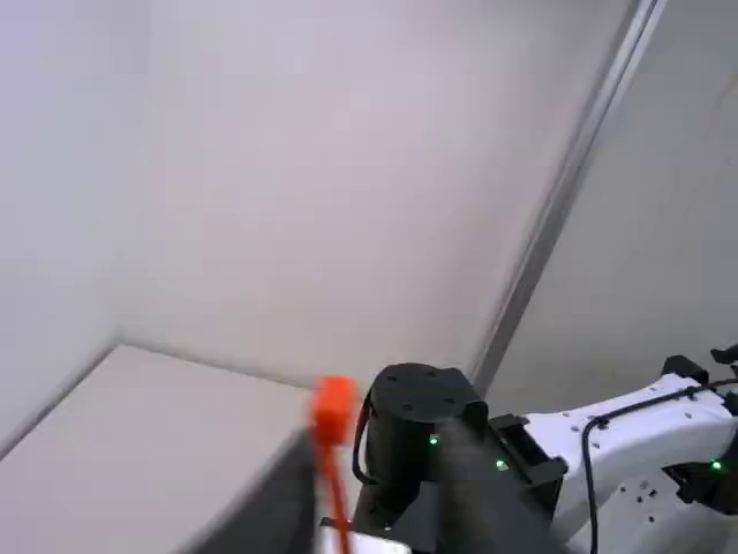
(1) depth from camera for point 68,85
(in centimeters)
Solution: The depth is 61.3 centimeters.
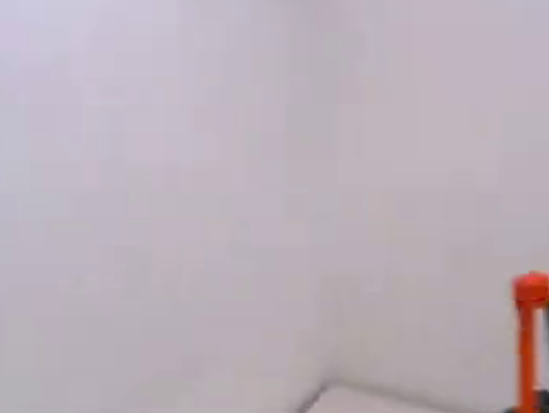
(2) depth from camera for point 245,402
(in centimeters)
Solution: The depth is 87.8 centimeters.
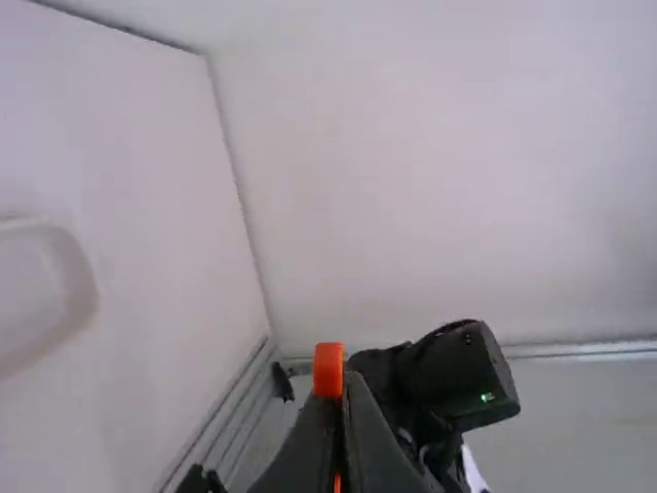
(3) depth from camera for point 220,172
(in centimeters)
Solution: The depth is 90.9 centimeters.
